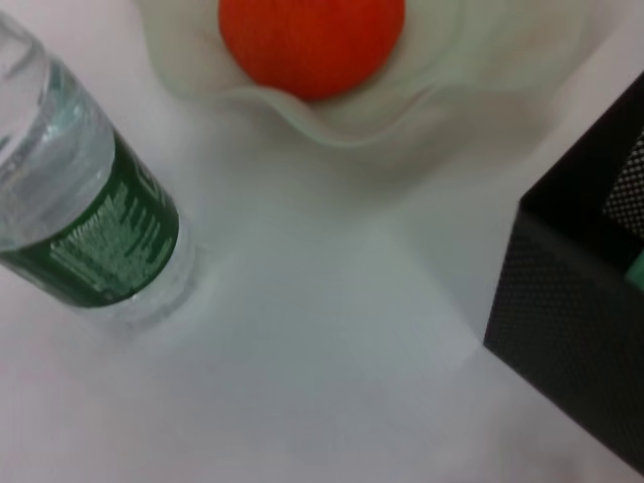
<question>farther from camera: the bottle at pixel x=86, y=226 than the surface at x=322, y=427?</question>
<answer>No.</answer>
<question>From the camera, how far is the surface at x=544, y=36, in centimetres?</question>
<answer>28.0</answer>
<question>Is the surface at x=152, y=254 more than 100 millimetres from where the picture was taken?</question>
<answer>Yes.</answer>
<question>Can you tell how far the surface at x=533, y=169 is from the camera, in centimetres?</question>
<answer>25.6</answer>
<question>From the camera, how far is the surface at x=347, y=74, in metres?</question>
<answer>0.264</answer>
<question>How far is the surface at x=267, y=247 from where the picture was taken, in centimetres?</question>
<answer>25.9</answer>
